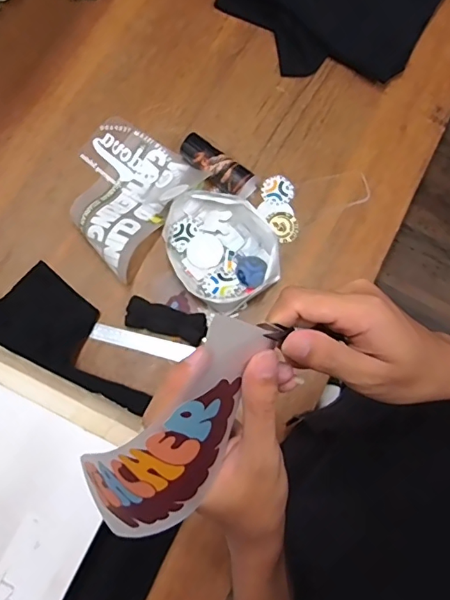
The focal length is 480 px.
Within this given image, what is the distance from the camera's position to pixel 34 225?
2.674 ft

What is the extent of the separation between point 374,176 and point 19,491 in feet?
2.38

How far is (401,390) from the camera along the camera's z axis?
0.28 m

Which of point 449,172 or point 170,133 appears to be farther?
point 449,172

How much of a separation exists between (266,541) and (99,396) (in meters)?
0.39

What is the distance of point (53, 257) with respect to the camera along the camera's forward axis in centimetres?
79.9

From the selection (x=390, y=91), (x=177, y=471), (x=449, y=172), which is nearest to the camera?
(x=177, y=471)

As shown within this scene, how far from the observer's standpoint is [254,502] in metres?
0.26

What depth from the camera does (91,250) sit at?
797 mm

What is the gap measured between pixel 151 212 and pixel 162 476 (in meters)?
0.62

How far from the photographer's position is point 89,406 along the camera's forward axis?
0.59 metres

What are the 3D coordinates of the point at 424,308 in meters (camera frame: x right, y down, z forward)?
(0.666, 0.028, 1.604)

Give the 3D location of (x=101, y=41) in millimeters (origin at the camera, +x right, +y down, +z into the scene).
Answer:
(-228, -480, 891)

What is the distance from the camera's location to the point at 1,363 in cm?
59.7

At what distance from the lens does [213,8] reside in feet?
2.97

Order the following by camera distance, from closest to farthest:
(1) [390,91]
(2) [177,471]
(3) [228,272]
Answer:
(2) [177,471], (3) [228,272], (1) [390,91]

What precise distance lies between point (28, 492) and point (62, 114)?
63.4cm

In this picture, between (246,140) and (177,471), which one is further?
(246,140)

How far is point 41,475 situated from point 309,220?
560 mm

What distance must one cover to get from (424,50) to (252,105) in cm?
34.7

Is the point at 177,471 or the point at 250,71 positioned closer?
the point at 177,471

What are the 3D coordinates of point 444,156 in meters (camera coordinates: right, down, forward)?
(0.767, -0.502, 1.679)

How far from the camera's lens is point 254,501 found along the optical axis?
262 millimetres
